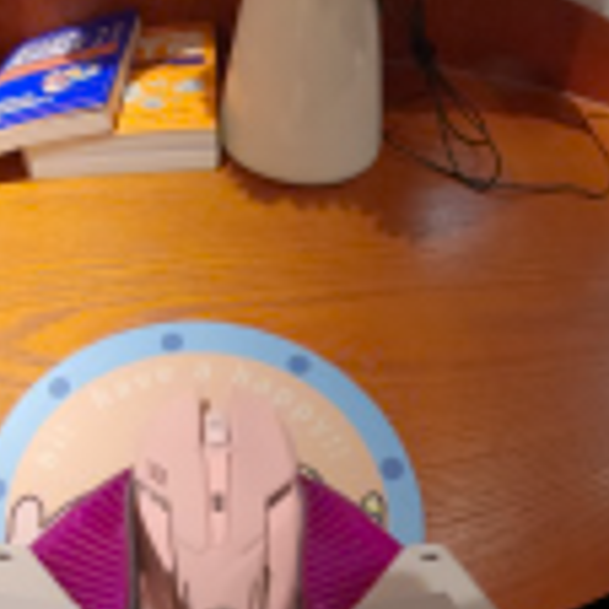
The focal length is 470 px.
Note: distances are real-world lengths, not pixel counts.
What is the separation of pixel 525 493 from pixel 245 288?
202 mm

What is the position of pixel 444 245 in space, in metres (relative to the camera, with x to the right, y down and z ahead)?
(0.099, -0.040, 0.319)

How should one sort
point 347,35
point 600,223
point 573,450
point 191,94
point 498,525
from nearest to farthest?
point 498,525 < point 573,450 < point 347,35 < point 191,94 < point 600,223

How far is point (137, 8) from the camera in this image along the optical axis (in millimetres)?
401

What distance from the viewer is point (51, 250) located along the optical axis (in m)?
0.278

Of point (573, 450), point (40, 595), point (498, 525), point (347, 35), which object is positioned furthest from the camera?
point (347, 35)

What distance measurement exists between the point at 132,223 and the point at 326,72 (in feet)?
0.540

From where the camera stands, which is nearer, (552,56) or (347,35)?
(347,35)

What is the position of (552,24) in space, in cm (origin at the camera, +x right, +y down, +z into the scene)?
(34.0, -34.4, 45.3)

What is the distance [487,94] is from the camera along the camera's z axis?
0.477 meters

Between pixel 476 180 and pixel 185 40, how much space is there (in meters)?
0.299

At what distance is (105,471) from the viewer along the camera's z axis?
0.200m

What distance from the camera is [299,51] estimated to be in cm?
26.8

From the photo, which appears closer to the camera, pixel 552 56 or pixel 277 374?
pixel 277 374

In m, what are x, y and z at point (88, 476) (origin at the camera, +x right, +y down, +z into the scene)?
(-0.099, 0.084, 0.197)

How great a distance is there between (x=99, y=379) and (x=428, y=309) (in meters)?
0.195

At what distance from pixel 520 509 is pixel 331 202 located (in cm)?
23.5

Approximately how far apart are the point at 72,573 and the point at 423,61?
15.06 inches

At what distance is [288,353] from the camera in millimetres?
252

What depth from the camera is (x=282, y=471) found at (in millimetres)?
125

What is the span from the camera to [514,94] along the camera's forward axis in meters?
0.493

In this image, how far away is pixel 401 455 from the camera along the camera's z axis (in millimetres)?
226
